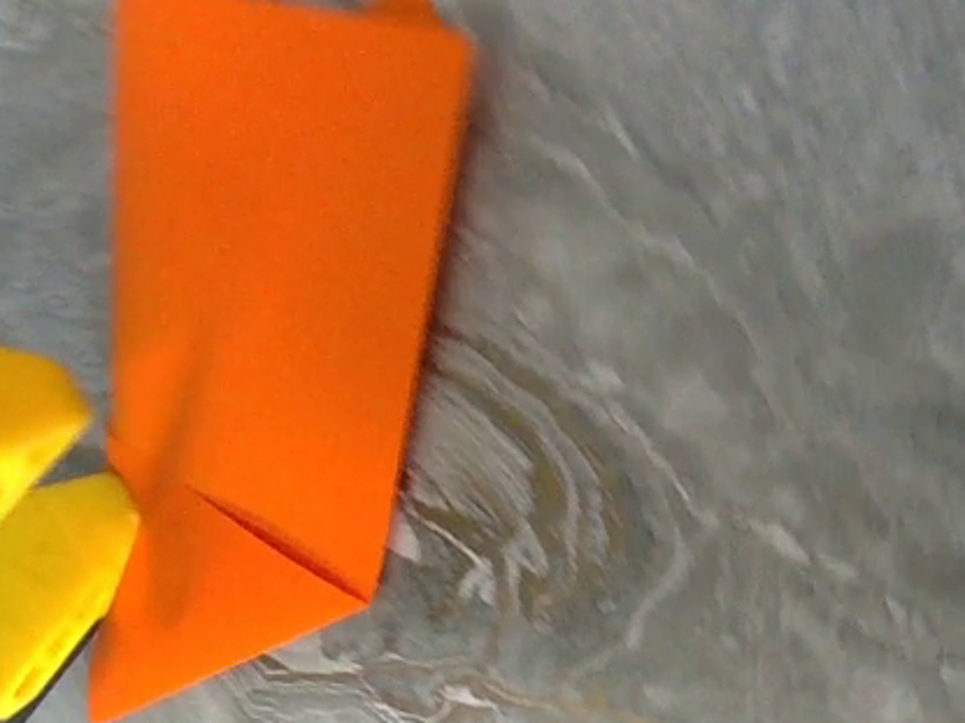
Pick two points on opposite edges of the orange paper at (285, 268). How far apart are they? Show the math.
Actual size: about 12.6 cm
Edge pixels: (271, 647), (295, 5)
Size in the image = sqrt((295 - 271)^2 + (647 - 5)^2) = 642 px
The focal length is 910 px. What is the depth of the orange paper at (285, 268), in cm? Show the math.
Distance = focal length * actual size / size in the image = 910 * 12.6 / 642 = 17.9 cm
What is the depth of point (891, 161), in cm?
10.3
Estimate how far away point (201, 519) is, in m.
0.206
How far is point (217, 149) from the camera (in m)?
0.178
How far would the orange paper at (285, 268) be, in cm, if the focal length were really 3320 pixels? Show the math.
Distance = focal length * actual size / size in the image = 3320 * 12.6 / 642 = 65.2 cm
